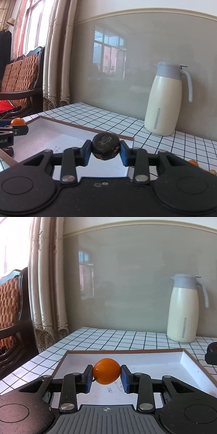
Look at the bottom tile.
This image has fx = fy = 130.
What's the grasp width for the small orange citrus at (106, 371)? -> roughly 3.1 cm
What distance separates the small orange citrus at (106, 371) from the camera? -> roughly 13.8 cm
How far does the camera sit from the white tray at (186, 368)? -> roughly 31.4 cm
